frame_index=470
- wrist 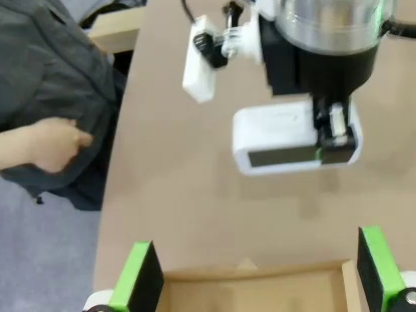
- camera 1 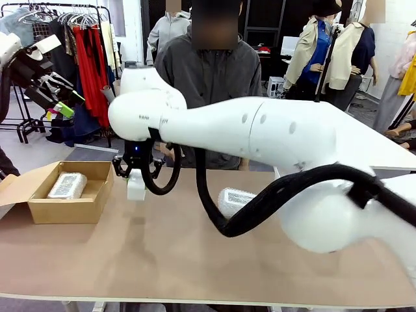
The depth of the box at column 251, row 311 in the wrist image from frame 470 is 45.3 cm.
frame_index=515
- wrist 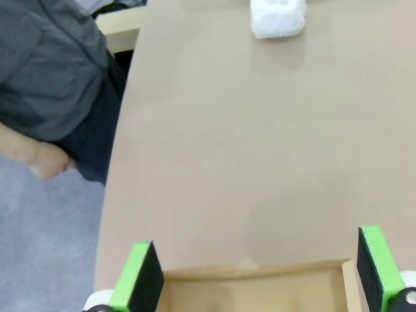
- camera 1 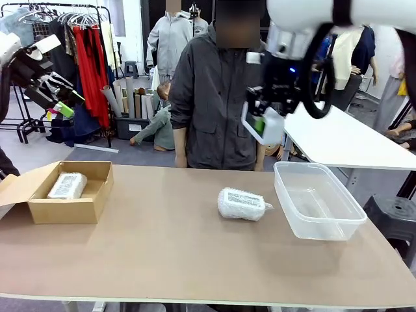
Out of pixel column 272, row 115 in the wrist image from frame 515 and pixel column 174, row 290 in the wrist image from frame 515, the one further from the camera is pixel column 272, row 115 in the wrist image from frame 515.
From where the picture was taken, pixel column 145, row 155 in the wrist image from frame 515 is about 58.6 cm away.
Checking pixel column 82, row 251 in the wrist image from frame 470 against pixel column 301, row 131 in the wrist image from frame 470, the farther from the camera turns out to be pixel column 82, row 251 in the wrist image from frame 470.
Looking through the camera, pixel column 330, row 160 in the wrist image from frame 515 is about 51.0 cm away.
